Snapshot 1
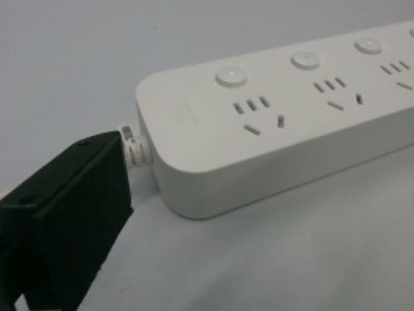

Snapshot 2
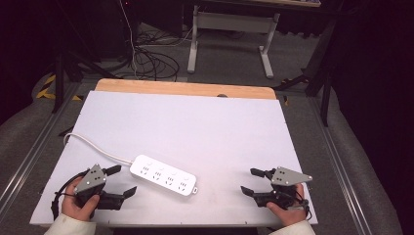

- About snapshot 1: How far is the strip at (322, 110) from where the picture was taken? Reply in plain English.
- Its depth is about 14.8 cm.
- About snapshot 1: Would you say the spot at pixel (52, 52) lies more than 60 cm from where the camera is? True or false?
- false
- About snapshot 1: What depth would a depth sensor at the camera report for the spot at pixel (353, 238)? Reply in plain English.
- About 13.7 cm from the camera.
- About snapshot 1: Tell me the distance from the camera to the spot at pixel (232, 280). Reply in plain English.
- 12.9 cm from the camera.
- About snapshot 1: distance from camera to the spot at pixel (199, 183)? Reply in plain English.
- The depth is 13.2 cm.
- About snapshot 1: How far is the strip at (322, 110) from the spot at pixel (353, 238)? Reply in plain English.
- Roughly 5.8 cm.
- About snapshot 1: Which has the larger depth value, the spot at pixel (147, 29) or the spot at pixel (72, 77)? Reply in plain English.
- The spot at pixel (147, 29), it's more distant.
